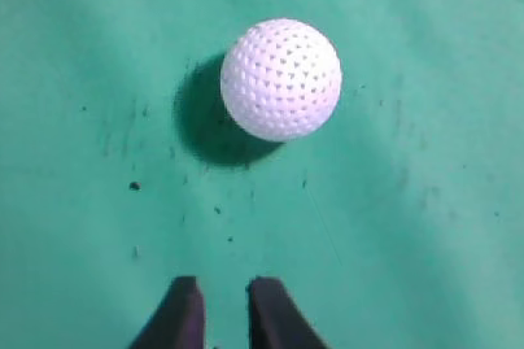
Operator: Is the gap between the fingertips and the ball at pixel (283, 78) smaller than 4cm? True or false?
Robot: false
